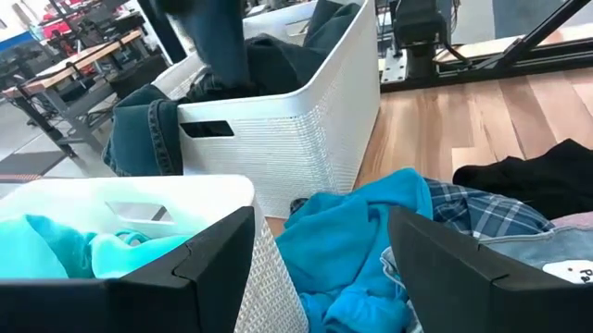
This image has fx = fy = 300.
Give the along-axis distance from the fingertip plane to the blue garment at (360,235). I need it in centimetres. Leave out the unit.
19.0
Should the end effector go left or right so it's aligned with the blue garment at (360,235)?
right
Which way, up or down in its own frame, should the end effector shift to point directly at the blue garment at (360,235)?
down
